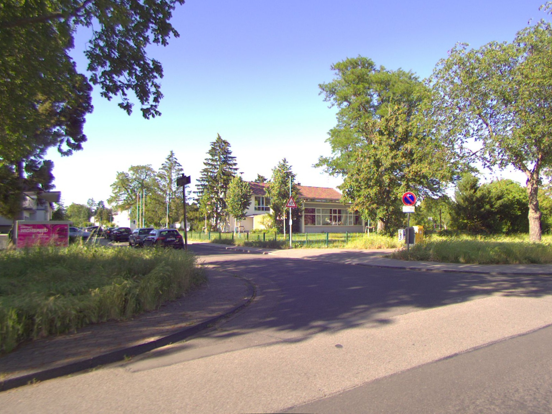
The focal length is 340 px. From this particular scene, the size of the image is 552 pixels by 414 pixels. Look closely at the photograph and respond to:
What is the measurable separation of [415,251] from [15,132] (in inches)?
558

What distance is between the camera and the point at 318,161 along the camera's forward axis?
1527 inches

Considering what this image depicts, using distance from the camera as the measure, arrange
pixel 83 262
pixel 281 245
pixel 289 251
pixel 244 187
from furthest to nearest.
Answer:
pixel 244 187 → pixel 281 245 → pixel 289 251 → pixel 83 262

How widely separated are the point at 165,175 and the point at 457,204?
159ft

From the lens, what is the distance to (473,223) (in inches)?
1135

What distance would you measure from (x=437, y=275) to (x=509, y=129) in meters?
6.31

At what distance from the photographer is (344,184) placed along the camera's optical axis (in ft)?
78.2

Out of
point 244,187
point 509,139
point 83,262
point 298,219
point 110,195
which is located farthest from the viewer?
point 110,195

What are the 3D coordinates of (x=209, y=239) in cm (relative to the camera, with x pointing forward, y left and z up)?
(3034, 593, -283)

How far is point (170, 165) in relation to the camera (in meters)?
61.9

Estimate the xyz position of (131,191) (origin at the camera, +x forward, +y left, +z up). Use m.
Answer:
(80.24, 33.89, 3.43)

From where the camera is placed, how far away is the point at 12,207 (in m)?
16.0

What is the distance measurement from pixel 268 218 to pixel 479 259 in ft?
129

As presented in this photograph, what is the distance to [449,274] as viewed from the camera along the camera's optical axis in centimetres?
967

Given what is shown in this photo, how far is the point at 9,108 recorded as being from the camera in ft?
30.9

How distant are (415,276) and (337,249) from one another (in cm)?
881

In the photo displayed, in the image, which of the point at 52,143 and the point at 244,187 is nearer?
the point at 52,143

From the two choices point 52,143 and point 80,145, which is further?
point 80,145

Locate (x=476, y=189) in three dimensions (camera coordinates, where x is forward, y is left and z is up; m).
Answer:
(30.01, -17.88, 1.48)

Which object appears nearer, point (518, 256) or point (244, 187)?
point (518, 256)

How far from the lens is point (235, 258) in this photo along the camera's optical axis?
574 inches

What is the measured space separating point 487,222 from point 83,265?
3150 cm

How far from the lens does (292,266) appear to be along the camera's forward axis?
11906 millimetres
